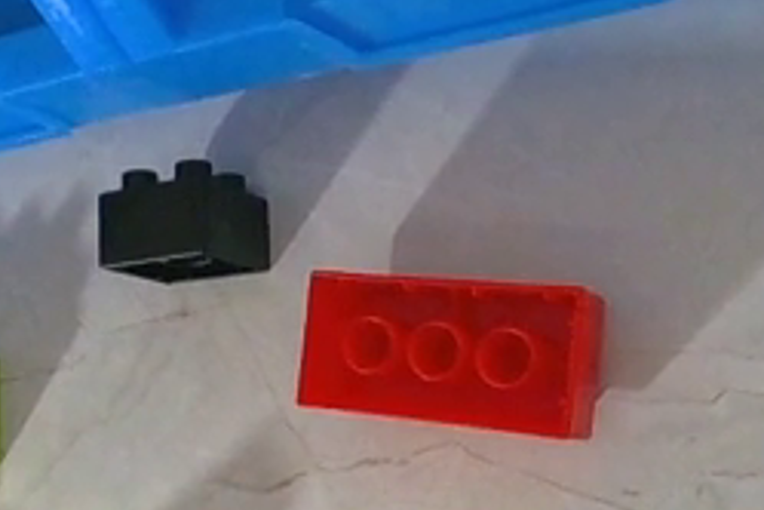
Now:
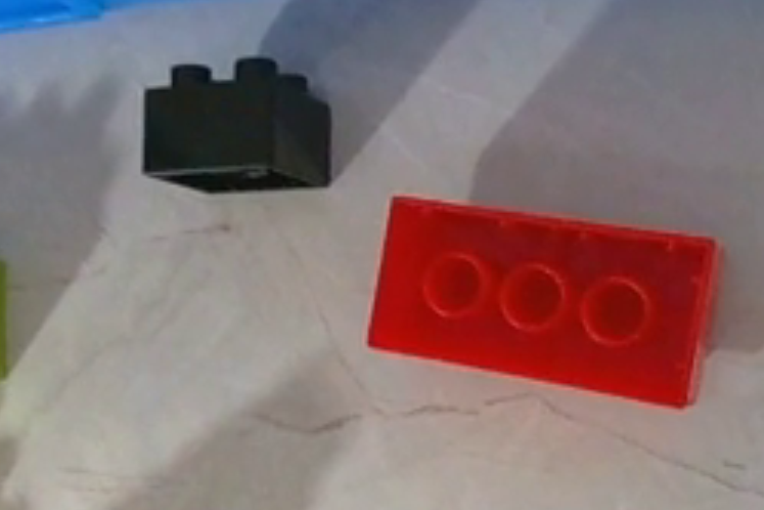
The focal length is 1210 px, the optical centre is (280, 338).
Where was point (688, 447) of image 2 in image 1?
[591, 479]
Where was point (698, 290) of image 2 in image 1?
[573, 333]
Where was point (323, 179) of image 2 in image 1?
[264, 264]
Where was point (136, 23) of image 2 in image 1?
[102, 137]
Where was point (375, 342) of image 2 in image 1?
[303, 400]
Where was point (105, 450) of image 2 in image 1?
out of view
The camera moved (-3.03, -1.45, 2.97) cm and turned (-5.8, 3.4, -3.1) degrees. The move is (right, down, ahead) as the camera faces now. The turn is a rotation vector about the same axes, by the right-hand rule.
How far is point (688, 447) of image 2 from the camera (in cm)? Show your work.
Same point in image 1: (591, 479)
Lens distortion: small
With the camera's turn undone = (591, 479) rotated by (5.8, -3.4, 3.1) degrees = (509, 369)
Shift in x = 509 − 688 = -179 px
Pixels from centre = 509 − 280 = 229 px
Depth = (focal length × move right − pixels from centre × move ahead) ÷ shift = (1210 × (-3.03) − 229 × 2.97) ÷ (-179) = (-3666.3 − 680.13) ÷ (-179) = -4346.43 ÷ (-179) = 24.3 cm
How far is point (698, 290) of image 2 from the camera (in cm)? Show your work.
Same point in image 1: (573, 333)
Lens distortion: small
With the camera's turn undone = (573, 333) rotated by (5.8, -3.4, 3.1) degrees = (502, 225)
Shift in x = 502 − 698 = -196 px
Pixels from centre = 502 − 280 = 222 px
Depth = (focal length × move right − pixels from centre × move ahead) ÷ shift = (1210 × (-3.03) − 222 × 2.97) ÷ (-196) = (-3666.3 − 659.34) ÷ (-196) = -4325.64 ÷ (-196) = 22.1 cm
